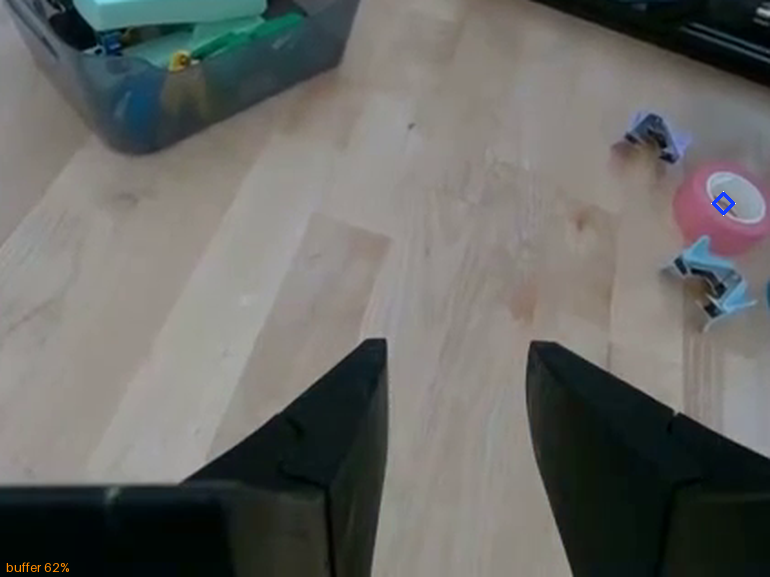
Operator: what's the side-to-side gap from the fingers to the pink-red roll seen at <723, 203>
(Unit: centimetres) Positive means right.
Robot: +20.8
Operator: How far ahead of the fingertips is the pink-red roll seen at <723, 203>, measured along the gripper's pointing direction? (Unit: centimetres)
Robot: 28.9
